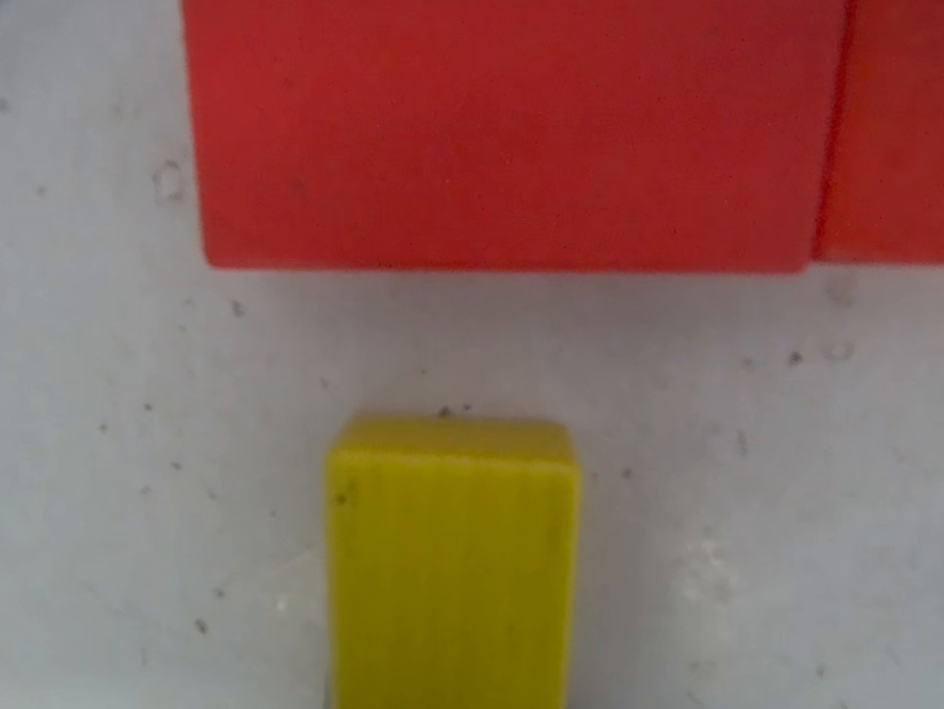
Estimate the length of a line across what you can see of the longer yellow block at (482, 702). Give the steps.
True span ≈ 2.7 cm
Opposite edges: (335, 702), (562, 702)
Apparent span = 562 − 335 = 227 px
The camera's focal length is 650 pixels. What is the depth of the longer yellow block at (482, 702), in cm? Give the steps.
Distance = focal length × true span ÷ apparent span = 650 × 2.7 ÷ 227 = 7.7 cm
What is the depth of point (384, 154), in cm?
6.3
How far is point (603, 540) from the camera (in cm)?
8.8
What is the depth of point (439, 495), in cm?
7.2
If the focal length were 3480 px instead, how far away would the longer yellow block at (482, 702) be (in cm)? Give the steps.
Distance = focal length × true span ÷ apparent span = 3480 × 2.7 ÷ 227 = 41.4 cm
